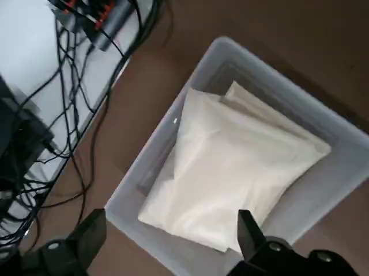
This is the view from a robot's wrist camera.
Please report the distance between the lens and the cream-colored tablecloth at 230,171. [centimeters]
roughly 33.7 centimeters

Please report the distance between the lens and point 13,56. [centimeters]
roughly 46.9 centimeters

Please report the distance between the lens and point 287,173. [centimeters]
roughly 33.4 centimeters

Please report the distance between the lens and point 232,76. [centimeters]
roughly 37.5 centimeters

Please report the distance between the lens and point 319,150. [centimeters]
roughly 32.9 centimeters

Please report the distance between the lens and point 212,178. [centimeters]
roughly 34.2 centimeters

